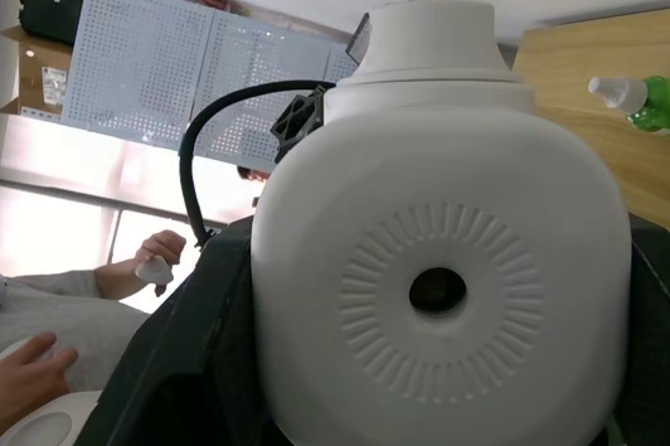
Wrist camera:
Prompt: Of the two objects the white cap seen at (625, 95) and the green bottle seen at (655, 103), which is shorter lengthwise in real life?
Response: white cap

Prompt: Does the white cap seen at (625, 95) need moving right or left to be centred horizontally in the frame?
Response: left

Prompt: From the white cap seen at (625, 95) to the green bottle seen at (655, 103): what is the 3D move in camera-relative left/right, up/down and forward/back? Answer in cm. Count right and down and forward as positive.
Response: (2.7, 0.6, 0.6)

